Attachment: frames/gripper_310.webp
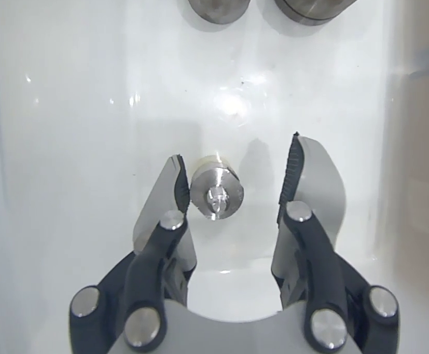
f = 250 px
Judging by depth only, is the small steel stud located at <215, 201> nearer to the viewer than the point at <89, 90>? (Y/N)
Y.
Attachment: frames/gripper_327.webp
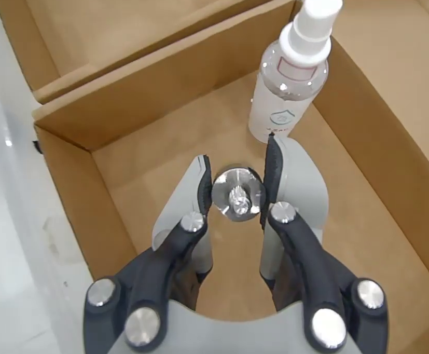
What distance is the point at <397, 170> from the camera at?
0.176 metres.
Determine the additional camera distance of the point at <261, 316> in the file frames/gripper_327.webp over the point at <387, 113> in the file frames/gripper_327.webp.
0.043 metres.
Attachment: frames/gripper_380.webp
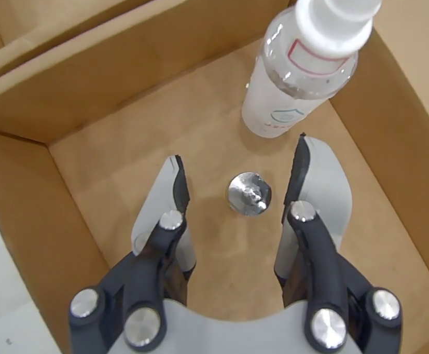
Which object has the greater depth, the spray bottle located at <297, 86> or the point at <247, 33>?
The point at <247, 33>.
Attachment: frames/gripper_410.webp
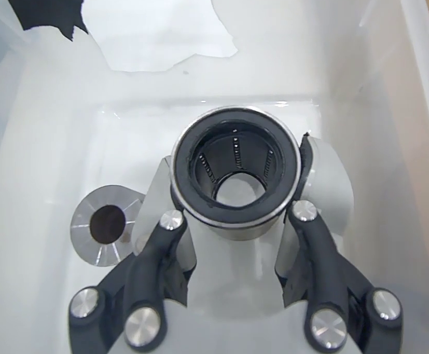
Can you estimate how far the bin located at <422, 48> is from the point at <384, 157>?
0.043 metres.
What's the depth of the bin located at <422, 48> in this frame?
0.071 metres.
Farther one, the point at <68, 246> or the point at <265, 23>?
The point at <68, 246>.
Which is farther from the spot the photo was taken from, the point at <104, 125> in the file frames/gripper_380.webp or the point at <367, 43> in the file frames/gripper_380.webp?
The point at <104, 125> in the file frames/gripper_380.webp.
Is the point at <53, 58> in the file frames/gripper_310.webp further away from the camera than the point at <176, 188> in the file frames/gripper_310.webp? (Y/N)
Y.
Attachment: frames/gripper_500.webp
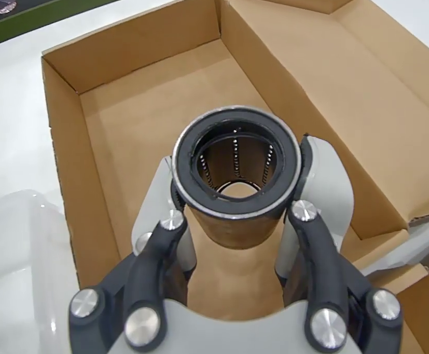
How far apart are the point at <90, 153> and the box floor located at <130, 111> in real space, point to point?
0.066 metres.
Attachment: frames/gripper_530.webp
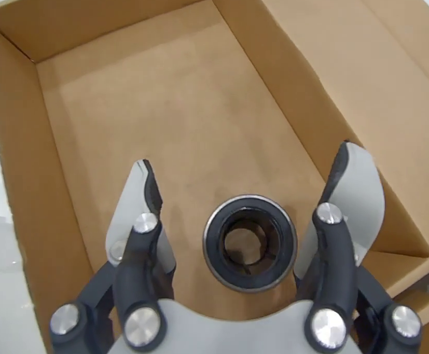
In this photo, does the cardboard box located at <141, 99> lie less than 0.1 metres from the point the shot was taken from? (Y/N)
N.
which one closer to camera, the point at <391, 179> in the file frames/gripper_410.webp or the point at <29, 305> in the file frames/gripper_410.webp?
The point at <391, 179> in the file frames/gripper_410.webp.
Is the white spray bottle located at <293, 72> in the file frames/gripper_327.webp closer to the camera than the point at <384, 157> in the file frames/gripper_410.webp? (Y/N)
N.
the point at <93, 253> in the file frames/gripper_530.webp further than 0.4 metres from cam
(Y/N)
N.
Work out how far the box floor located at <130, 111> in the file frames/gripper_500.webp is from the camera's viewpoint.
0.305 metres.
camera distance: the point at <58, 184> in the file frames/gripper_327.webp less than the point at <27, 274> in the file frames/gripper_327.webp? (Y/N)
Y.
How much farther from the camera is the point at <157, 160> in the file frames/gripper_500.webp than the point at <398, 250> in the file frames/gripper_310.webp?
0.112 metres.
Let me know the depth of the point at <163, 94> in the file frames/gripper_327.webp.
0.211 metres.
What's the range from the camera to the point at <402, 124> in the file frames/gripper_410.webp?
0.082 metres.
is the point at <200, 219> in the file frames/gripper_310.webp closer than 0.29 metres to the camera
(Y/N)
Y.
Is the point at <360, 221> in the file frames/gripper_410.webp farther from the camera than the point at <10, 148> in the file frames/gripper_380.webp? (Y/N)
N.
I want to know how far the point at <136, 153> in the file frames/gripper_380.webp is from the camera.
0.190 metres.
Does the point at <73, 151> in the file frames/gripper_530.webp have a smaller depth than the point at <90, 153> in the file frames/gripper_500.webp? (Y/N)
Y.
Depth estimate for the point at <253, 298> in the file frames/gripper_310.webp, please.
0.184 metres.
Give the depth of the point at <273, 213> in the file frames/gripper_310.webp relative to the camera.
0.170 metres.
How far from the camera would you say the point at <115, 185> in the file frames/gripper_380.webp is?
0.189 metres.
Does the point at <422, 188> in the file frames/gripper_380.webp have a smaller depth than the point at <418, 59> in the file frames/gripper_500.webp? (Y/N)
Y.
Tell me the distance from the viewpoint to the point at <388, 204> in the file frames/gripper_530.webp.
0.145 metres.
